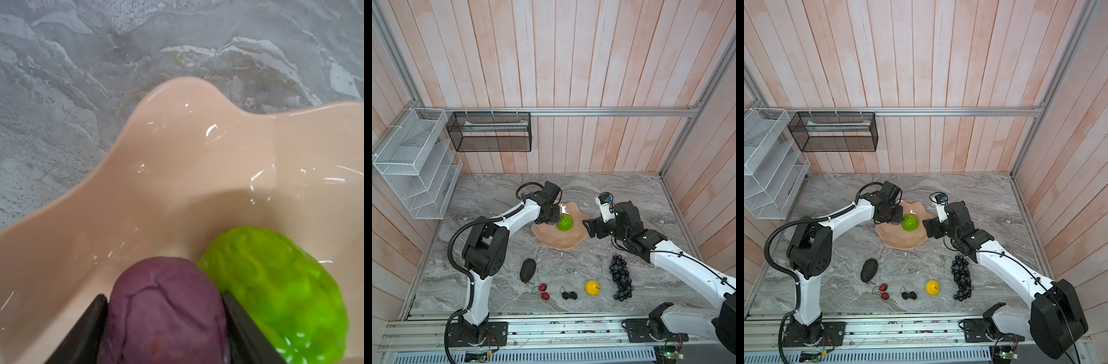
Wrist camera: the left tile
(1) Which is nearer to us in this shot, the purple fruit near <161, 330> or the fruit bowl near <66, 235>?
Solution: The purple fruit
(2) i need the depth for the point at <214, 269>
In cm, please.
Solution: 10.9 cm
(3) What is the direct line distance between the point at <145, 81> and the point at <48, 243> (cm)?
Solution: 11.5 cm
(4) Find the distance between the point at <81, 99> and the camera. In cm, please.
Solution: 13.5 cm
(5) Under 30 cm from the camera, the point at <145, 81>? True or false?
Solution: True
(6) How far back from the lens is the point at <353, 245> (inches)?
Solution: 5.7 in
